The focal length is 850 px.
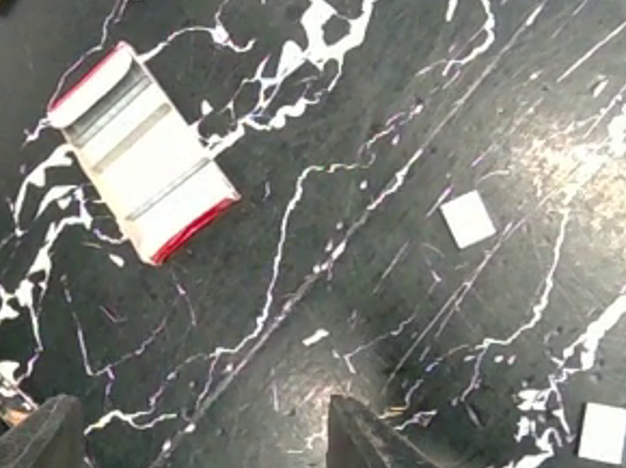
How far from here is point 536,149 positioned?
10.60 inches

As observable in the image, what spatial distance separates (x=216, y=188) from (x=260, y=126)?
0.03 meters

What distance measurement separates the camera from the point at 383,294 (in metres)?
0.28

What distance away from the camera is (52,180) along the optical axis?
0.31 metres

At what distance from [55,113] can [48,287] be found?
6.4 cm

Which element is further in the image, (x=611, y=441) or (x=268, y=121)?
(x=268, y=121)

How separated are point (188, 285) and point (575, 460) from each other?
0.14 meters

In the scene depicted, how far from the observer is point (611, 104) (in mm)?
265

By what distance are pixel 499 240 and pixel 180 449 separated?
127mm

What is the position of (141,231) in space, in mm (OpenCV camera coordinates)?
(-60, -1, 293)

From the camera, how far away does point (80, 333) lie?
0.30 metres

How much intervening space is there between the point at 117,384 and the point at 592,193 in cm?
16.9

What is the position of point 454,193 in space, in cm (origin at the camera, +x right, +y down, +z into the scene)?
(4.3, -1.2, 27.4)

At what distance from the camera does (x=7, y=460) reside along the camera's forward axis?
0.343ft

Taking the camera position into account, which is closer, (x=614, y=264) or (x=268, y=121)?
(x=614, y=264)

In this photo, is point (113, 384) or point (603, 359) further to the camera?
point (113, 384)

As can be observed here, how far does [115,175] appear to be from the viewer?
0.973 feet

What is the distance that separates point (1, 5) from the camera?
0.32 metres

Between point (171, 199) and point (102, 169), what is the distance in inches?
1.12

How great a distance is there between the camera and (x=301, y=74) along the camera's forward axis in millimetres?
289

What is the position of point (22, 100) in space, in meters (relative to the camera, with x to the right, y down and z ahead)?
(-0.110, -0.051, 0.314)
